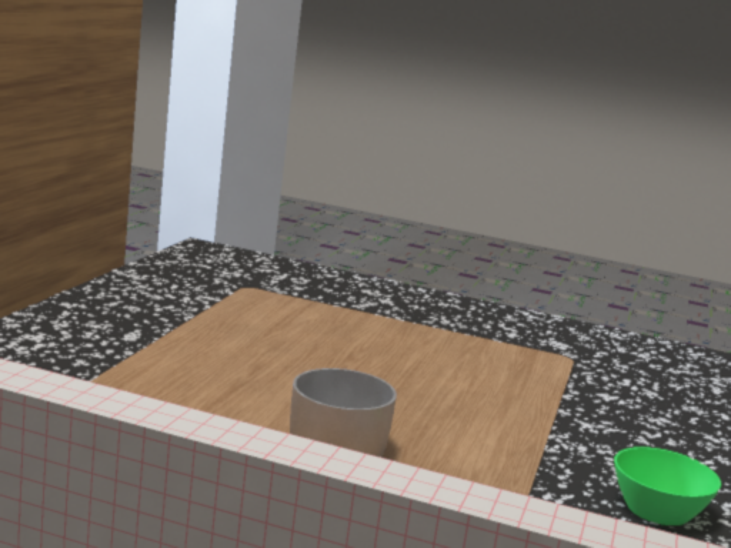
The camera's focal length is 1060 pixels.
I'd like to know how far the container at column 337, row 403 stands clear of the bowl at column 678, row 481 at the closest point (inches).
7.3 in
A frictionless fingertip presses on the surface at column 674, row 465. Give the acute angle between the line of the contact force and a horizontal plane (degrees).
21°
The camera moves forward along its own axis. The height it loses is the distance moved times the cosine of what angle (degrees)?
74°
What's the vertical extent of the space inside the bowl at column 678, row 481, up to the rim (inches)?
1.2 in
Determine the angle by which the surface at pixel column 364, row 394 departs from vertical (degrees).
2°
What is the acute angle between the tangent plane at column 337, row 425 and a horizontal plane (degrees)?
89°
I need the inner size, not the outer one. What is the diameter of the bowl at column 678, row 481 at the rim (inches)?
3.2 in
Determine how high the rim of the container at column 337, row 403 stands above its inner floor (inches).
1.9 in
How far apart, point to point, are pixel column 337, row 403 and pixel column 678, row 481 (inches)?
11.7 in
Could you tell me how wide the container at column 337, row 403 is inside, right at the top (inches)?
3.2 in
